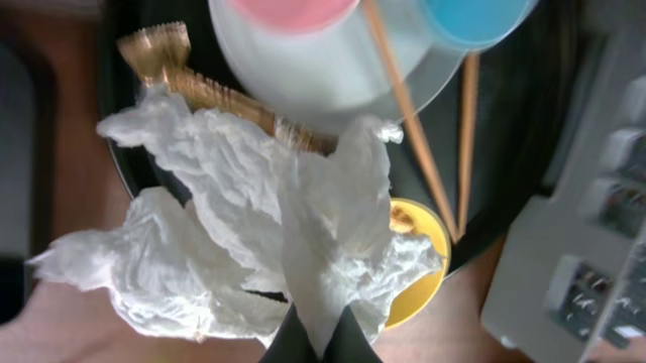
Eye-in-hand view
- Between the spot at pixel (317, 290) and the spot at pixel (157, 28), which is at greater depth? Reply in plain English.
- The more distant is the spot at pixel (157, 28).
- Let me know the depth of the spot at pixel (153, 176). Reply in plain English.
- I'd estimate 23.5 centimetres.
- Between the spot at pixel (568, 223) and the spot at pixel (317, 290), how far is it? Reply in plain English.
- 29.5 centimetres
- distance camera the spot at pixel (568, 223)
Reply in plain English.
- 28.5 centimetres, roughly.
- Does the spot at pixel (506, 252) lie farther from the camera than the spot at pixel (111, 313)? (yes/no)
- yes
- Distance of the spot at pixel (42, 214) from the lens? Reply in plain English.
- 23.0 centimetres from the camera.
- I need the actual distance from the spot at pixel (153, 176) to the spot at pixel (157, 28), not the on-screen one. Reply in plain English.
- The distance is about 10.0 centimetres.
